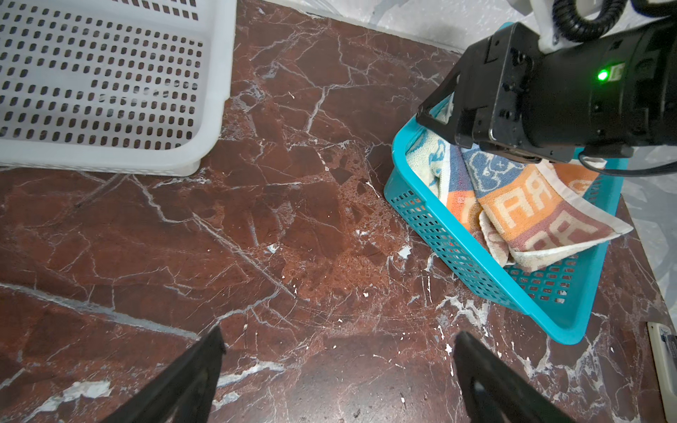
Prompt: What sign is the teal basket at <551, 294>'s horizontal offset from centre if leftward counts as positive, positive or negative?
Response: negative

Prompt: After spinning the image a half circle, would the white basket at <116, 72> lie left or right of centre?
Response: right

